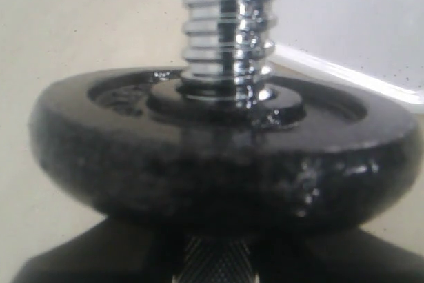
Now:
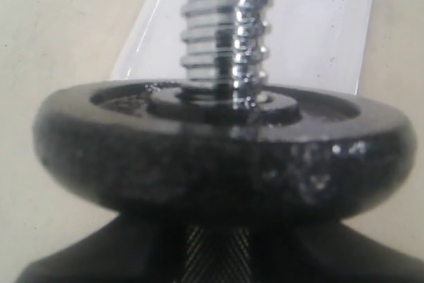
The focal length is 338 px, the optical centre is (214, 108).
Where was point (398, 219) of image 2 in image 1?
out of view
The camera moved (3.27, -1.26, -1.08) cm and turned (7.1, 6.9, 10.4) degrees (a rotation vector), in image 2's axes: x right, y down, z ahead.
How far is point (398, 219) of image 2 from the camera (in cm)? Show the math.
Match in image 1: out of view, so can't triangulate
Depth ~ 21.1 cm
